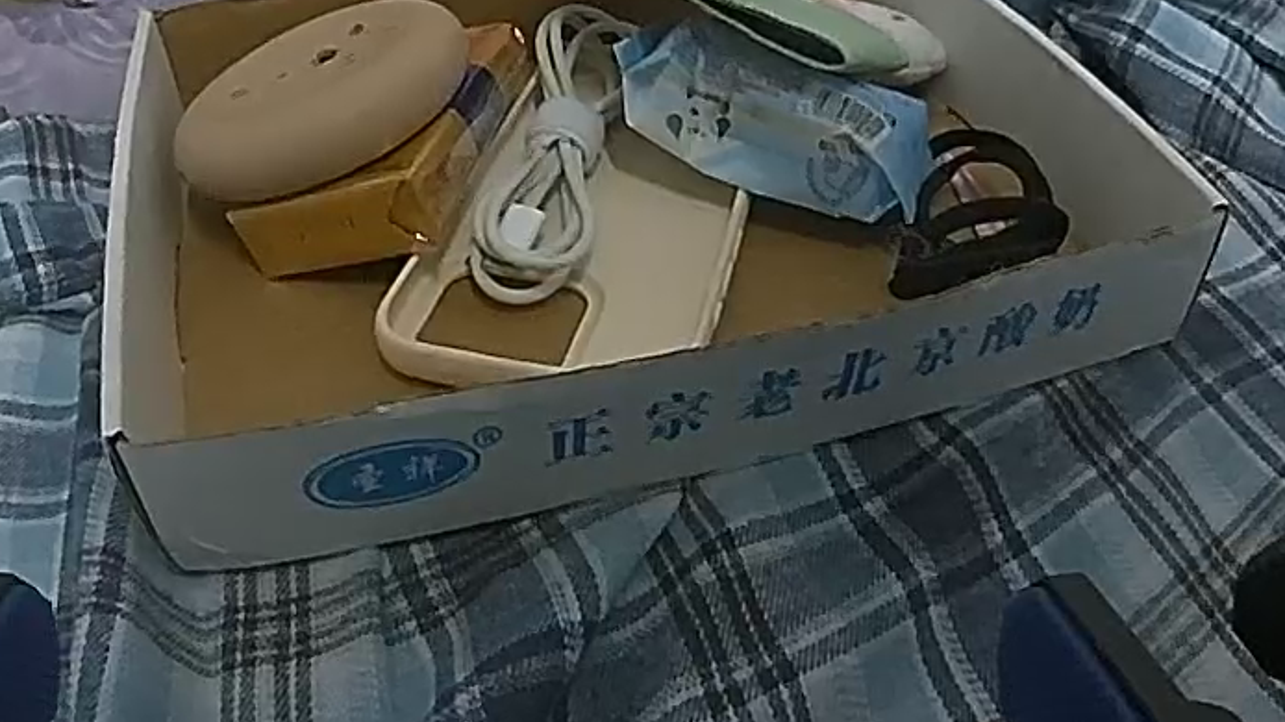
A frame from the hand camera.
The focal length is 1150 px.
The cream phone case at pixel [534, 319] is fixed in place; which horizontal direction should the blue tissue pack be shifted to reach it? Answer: left
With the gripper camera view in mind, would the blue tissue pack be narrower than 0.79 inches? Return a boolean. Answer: false
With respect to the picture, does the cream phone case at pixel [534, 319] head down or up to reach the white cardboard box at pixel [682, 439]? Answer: down
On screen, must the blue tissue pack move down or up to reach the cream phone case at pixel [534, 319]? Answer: down
